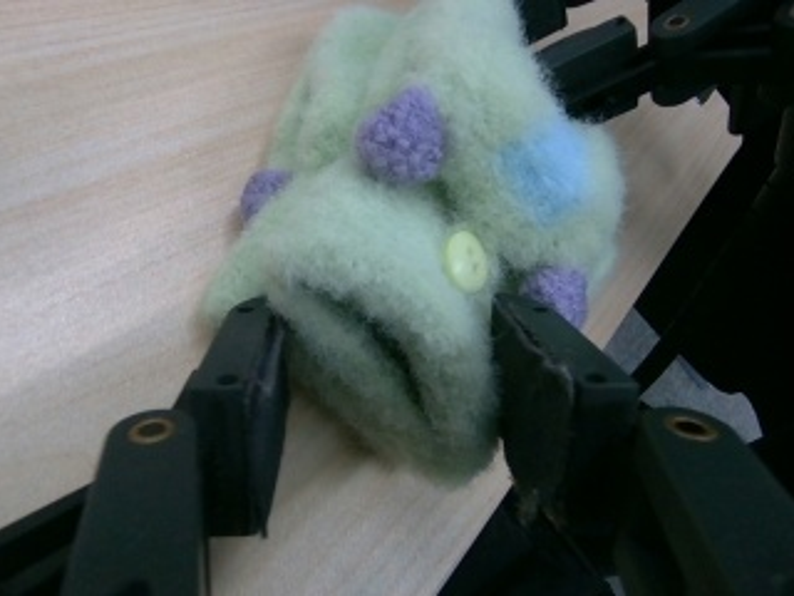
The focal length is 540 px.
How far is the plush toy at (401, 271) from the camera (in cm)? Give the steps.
True size ≈ 8.4 cm
Edge pixels: (330, 408), (522, 41)
Apparent size = √((522 - 330)² + (408 - 41)²) = 414 px
Depth = focal length × true size / apparent size = 540 × 8.4 / 414 = 11.0 cm
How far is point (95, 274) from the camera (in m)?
0.10
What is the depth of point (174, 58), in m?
0.13
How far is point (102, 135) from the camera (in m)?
0.11
